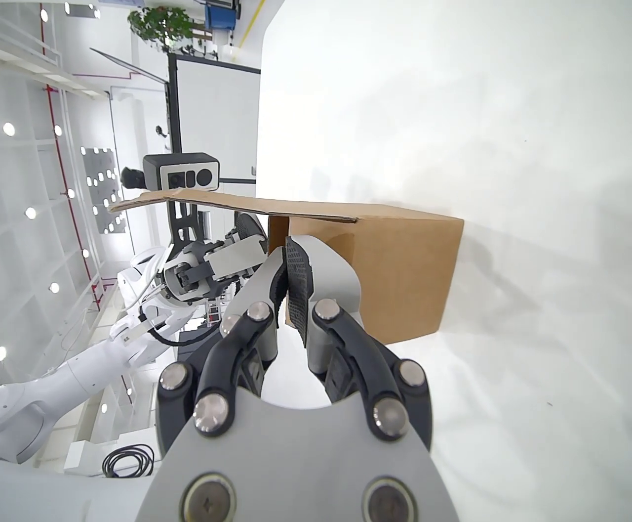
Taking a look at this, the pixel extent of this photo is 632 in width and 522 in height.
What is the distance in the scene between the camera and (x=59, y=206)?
4.478 m

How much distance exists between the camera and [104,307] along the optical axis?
5242mm

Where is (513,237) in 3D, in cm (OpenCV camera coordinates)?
(10.6, -0.6, 11.4)

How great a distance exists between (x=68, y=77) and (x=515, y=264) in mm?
6628

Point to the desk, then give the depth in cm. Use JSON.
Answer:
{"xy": [445, 123], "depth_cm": 14.4}

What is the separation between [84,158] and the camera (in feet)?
15.837

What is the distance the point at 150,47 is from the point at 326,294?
6.606 meters

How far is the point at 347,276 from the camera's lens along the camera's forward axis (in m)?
0.096

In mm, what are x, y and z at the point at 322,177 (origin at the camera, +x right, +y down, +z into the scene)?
(19, -92, 298)

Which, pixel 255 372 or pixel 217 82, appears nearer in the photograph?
pixel 255 372

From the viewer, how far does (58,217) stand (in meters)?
4.444

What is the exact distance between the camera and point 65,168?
464.6 centimetres

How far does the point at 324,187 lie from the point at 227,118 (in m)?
0.669

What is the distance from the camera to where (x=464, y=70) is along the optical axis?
0.128 meters

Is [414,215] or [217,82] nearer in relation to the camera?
[414,215]

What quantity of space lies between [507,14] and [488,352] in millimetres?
180

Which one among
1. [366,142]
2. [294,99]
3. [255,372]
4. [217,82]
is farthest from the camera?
[217,82]

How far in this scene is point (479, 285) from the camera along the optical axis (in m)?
0.132
